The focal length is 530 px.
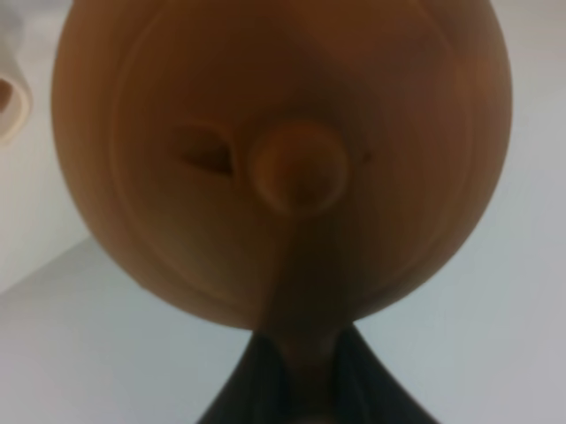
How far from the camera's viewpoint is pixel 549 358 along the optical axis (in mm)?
385

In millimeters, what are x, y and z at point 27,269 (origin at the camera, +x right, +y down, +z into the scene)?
(-212, 46, 451)

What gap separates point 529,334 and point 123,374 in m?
0.307

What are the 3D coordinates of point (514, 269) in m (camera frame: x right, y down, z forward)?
(0.169, 0.039, 0.389)

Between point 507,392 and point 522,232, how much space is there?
0.119 metres

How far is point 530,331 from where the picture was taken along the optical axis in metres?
0.387

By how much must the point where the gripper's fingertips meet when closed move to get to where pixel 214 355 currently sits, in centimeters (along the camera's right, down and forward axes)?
(-5.4, 7.2, 27.3)

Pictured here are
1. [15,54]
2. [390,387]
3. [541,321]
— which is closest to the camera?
[390,387]

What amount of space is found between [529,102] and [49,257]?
0.387 metres

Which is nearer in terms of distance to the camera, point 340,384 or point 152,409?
point 340,384

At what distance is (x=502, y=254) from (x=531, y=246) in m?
0.022

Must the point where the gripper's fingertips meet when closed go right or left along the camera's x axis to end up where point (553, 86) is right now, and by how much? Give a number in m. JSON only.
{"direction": "right", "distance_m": 0.172}

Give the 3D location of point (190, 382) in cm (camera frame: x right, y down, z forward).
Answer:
(-6.7, 12.3, 39.6)

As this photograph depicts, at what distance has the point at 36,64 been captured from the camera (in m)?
0.233

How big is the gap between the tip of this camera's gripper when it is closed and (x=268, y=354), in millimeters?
20

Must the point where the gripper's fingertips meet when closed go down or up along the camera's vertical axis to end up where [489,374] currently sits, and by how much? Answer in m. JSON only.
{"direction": "down", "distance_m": 0.087}

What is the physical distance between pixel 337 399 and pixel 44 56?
0.199 m

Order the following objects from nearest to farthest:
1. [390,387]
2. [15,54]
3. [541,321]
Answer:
1. [390,387]
2. [15,54]
3. [541,321]

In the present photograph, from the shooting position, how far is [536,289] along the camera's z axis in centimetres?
38.2

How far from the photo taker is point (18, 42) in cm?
21.6

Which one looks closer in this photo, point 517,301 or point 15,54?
point 15,54

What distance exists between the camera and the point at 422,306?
43.1 cm

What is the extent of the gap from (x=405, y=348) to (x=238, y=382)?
0.364 m

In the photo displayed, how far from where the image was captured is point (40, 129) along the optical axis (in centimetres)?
28.3

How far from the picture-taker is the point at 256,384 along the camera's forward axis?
9.1 centimetres

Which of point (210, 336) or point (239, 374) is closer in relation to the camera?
point (239, 374)

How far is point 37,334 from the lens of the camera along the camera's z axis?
17.79 inches
